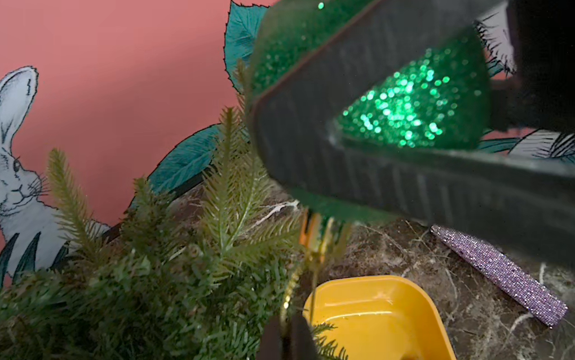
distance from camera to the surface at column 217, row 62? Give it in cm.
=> 62.3 centimeters
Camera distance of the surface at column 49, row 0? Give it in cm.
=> 41.8 centimeters
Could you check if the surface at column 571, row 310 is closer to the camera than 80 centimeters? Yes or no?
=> yes
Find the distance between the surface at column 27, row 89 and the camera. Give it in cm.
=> 45.9 centimeters
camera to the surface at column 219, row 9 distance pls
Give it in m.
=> 0.570 meters
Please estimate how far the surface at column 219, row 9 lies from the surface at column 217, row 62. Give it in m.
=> 0.084 meters
